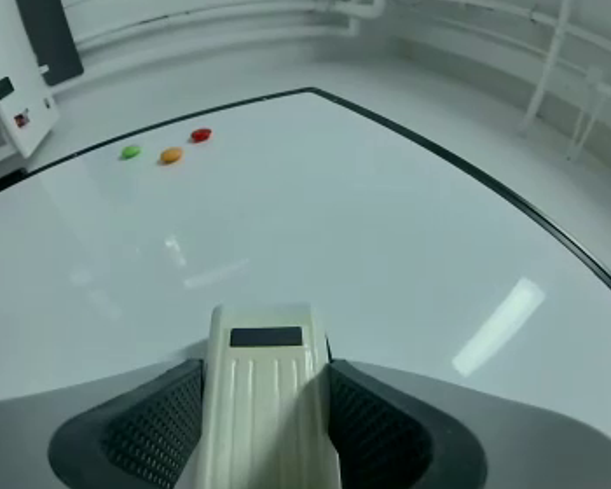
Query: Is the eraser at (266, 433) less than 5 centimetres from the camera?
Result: no
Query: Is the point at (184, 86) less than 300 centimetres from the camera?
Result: yes
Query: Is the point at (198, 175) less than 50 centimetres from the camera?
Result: yes
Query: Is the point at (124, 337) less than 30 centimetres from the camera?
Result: yes
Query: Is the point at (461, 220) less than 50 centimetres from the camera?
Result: yes
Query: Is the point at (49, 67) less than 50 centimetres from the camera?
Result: no
